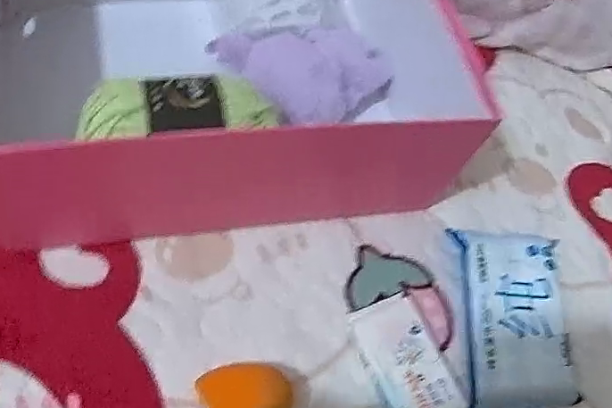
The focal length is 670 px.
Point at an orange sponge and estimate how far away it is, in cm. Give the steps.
Pixel: (244, 400)
Edges: (196, 399), (296, 399)
Apparent size = 296 - 196 = 100 px
Actual size ≈ 5.4 cm
Depth = focal length · actual size / apparent size = 670 · 5.4 / 100 = 36.2 cm
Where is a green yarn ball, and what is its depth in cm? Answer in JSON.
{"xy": [176, 108], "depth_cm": 35.5}
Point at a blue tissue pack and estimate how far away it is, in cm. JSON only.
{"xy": [519, 331], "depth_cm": 39.6}
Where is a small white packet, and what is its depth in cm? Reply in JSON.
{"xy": [408, 367], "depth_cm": 37.5}
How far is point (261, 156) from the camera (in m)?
0.34
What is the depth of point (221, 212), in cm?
39.1
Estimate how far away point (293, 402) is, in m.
0.38
